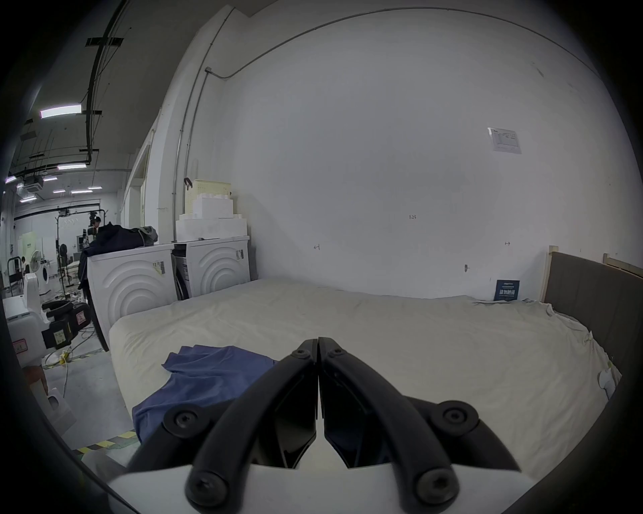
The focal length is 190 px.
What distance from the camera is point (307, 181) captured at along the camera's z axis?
1.31 metres

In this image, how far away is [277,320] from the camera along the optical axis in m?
0.76

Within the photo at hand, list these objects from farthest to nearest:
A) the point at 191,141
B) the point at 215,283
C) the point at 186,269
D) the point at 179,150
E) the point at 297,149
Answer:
the point at 191,141 → the point at 179,150 → the point at 297,149 → the point at 215,283 → the point at 186,269

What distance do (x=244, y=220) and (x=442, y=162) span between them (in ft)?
5.05

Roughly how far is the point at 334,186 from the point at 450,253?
849 mm

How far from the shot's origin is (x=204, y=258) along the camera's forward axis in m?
1.14

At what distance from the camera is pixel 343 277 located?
4.194ft

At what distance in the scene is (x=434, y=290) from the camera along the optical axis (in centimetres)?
100.2

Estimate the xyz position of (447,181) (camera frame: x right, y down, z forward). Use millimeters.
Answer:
(724, -435, 884)

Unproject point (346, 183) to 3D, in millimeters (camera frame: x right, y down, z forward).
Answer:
(161, -485, 1183)

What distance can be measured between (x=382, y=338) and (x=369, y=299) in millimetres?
408

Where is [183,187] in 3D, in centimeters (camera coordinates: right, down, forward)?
(-150.4, -76.2, 162.8)

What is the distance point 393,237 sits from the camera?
3.576 ft

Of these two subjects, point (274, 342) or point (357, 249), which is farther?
point (357, 249)

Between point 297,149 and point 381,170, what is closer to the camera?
point 381,170

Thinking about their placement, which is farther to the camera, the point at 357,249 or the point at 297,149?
the point at 297,149

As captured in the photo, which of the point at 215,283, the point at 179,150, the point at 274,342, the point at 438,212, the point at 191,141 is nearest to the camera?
the point at 274,342

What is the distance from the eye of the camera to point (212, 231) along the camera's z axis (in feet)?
4.07

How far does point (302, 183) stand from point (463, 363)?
4.558 feet

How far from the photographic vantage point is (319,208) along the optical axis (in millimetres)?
1298

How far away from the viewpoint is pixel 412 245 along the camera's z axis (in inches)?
41.04

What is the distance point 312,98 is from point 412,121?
825mm

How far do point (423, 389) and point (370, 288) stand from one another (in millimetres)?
854
